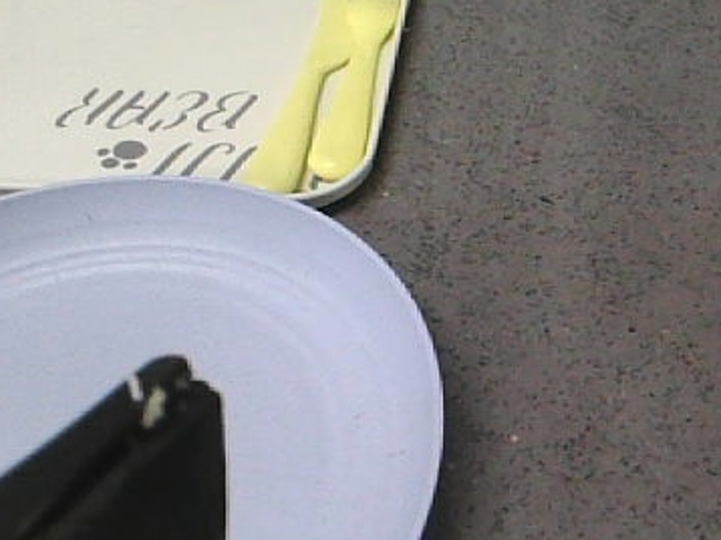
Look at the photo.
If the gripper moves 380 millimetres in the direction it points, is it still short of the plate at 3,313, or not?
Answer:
Nope
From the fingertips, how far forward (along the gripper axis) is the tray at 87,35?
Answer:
The remaining forward travel before the fingers are even with the tray at 87,35 is 383 millimetres.
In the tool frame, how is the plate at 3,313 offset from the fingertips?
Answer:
Using the gripper's own axes, the move from the fingertips to the plate at 3,313 is 174 millimetres to the left, 106 millimetres down and 208 millimetres forward.
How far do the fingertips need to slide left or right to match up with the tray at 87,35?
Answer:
Centering the tool tip on the tray at 87,35 calls for a sideways translation of 204 millimetres to the left.
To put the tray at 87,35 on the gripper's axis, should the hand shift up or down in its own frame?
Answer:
In the tool frame, the vertical direction toward the tray at 87,35 is down.
